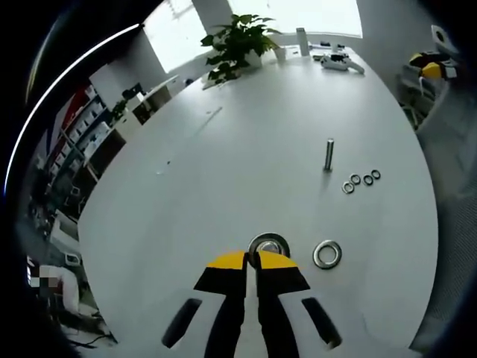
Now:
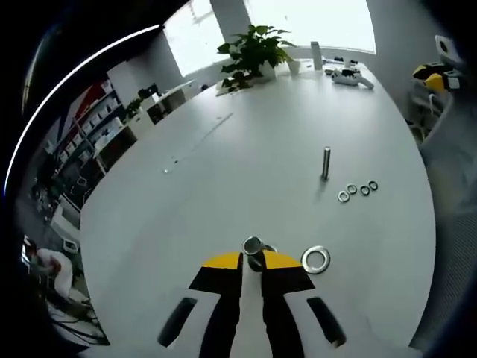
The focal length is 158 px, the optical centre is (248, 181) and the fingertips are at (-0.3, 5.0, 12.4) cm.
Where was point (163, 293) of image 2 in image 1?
[168, 296]
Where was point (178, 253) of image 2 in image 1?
[181, 257]
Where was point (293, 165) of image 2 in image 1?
[292, 157]
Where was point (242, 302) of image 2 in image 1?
[247, 302]
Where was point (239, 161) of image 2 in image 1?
[235, 157]
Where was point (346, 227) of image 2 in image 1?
[354, 219]
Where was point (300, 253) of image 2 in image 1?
[311, 249]
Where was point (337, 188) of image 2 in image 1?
[341, 179]
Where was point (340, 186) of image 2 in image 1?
[343, 176]
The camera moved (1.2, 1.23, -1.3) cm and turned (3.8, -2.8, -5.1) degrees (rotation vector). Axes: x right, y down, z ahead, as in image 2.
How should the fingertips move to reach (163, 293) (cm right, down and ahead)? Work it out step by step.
Match in image 1: (168, 296)
Lens distortion: too large to triangulate
Depth by eye: about 16.9 cm
Right of the camera: about -13.0 cm
Down from the camera: about 17.1 cm
Offset = (right, down, depth) - fingertips = (-13.0, 17.1, 16.9) - (-0.3, 5.0, 12.4) = (-12.7, 12.1, 4.5) cm
Between the fingers? no
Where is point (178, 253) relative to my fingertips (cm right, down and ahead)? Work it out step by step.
Match in image 1: (181, 257)
Lens distortion: too large to triangulate
Depth by eye: about 21.4 cm
Right of the camera: about -11.2 cm
Down from the camera: about 11.5 cm
Offset = (right, down, depth) - fingertips = (-11.2, 11.5, 21.4) - (-0.3, 5.0, 12.4) = (-10.9, 6.5, 9.0) cm
Between the fingers? no
